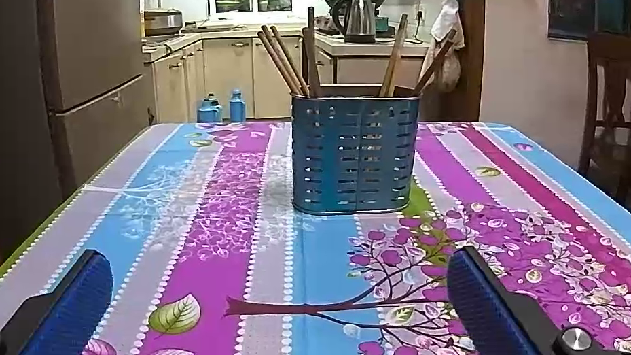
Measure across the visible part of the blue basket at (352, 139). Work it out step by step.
Real span ~ 14.6 cm
Edges: (292, 149), (414, 149)
Span in the image = 414 - 292 = 122 px
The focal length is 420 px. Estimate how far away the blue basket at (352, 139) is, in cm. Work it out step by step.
Distance from the camera = focal length * real span / span in the image = 420 * 14.6 / 122 = 50.3 cm
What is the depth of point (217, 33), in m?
3.26
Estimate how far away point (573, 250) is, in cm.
37.2
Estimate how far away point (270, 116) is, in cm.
345.7
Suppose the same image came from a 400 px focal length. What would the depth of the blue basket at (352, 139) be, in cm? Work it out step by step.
Distance from the camera = focal length * real span / span in the image = 400 * 14.6 / 122 = 47.9 cm
